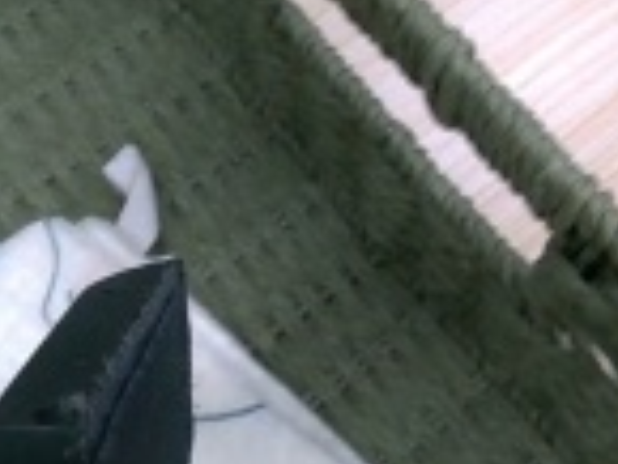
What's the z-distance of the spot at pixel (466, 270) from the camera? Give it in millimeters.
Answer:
209 mm
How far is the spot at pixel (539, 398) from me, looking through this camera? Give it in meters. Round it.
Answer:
0.23 m
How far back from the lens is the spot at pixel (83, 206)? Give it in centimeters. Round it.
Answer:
26 cm
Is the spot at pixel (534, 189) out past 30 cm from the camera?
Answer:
No
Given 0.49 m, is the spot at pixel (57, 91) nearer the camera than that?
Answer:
Yes
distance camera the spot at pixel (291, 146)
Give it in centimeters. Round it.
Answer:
27 cm
